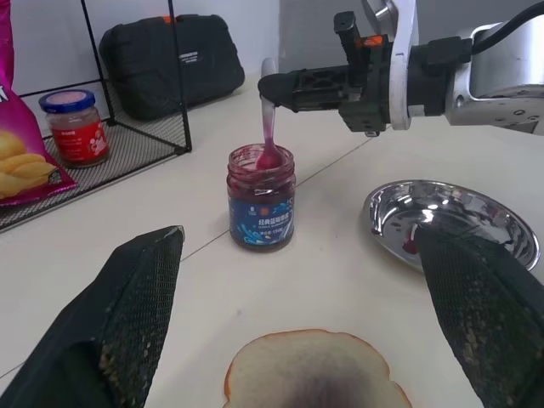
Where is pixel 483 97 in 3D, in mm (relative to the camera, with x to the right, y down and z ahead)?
(126, -66, 197)

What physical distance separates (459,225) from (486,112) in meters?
0.136

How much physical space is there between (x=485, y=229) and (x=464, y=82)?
0.523ft

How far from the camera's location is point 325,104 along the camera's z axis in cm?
25.4

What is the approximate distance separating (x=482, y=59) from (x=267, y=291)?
207mm

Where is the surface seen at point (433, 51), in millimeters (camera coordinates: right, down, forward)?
(99, -96, 203)

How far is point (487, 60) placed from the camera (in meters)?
0.195

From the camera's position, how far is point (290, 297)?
249mm

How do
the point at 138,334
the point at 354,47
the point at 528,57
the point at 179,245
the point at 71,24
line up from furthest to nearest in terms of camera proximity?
the point at 71,24, the point at 354,47, the point at 528,57, the point at 179,245, the point at 138,334

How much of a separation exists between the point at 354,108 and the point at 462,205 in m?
0.164

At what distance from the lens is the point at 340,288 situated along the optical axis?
256mm

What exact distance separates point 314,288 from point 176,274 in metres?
0.175

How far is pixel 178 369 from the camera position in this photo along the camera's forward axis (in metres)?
0.202

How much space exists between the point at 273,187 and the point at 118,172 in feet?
0.764

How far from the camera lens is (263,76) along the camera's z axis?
28.1 centimetres

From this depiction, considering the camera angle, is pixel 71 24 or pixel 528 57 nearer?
pixel 528 57

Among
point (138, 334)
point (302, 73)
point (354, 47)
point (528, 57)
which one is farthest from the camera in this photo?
point (302, 73)

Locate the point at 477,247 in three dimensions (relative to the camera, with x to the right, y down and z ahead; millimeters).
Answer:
(47, 9, 76)

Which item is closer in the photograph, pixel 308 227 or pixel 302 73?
pixel 302 73

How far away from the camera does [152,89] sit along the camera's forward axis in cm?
51.6

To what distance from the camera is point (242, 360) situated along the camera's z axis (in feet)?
0.635

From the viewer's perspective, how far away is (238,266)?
276 mm
